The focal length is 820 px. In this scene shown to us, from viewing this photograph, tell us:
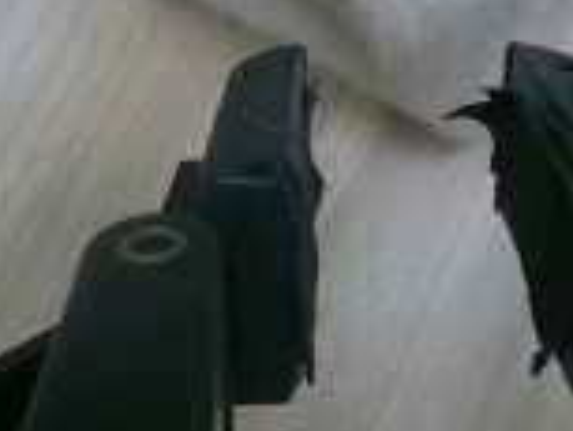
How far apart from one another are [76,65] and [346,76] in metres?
0.048

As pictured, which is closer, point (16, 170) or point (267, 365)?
point (267, 365)

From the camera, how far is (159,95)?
146mm

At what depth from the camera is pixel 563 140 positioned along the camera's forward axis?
0.084m

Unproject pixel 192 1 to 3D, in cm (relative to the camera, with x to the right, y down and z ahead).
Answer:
(-1.7, -3.9, 14.7)

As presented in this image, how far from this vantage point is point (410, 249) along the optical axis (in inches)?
5.92

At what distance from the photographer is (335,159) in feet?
0.490

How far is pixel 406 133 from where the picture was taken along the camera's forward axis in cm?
15.1

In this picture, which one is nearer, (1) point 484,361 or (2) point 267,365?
(2) point 267,365

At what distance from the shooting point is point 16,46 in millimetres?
143

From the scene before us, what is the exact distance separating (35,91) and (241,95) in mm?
59

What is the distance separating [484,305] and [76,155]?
3.09 inches

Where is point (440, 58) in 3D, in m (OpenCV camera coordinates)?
(0.026, -0.026, 0.133)

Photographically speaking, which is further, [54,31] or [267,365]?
[54,31]

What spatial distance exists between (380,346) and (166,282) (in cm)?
8.3

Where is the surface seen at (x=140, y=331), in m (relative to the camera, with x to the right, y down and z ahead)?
(-0.011, 0.009, 0.067)

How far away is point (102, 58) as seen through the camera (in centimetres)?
14.4

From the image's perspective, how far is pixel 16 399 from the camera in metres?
0.073

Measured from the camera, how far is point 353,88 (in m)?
0.150

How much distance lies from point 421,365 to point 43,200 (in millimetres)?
73
